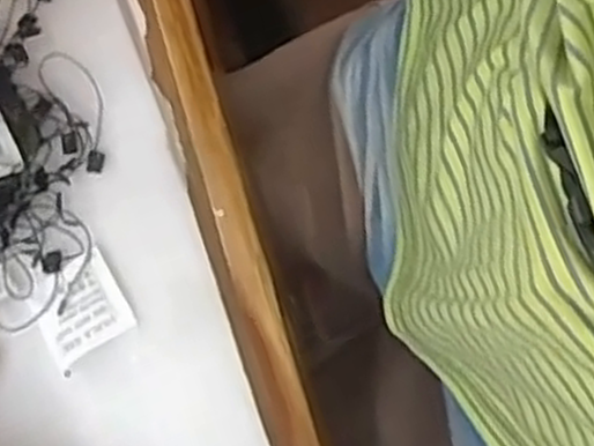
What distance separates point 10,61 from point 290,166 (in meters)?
0.190

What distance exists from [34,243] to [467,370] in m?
0.209

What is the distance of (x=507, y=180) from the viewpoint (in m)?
0.384

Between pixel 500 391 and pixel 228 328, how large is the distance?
0.127 m

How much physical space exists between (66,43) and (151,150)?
70 mm

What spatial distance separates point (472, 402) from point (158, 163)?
0.188m

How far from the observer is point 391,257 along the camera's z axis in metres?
0.478

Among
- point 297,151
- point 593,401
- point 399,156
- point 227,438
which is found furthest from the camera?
point 297,151

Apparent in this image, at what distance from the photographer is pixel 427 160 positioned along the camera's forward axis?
0.450 metres

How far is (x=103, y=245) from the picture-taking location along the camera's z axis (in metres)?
0.443

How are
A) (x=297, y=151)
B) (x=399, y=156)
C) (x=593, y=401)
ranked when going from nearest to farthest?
(x=593, y=401), (x=399, y=156), (x=297, y=151)

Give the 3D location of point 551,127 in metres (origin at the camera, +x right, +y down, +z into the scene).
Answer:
(0.101, -0.038, 0.360)

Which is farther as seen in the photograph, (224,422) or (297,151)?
(297,151)

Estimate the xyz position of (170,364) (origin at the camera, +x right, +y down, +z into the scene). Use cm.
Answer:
(-5.6, 6.2, 43.0)

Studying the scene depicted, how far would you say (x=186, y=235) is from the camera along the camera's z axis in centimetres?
44.4

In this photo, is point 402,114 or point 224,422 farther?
point 402,114

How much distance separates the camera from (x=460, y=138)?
1.397 ft

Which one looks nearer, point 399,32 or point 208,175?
point 208,175

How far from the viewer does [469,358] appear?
426 millimetres

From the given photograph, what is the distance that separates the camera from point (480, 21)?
0.431m

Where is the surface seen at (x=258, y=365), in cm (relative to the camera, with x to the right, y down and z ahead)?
(-1.7, 6.4, 43.5)

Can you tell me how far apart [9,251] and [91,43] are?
0.353ft

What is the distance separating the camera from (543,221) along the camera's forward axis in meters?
0.362
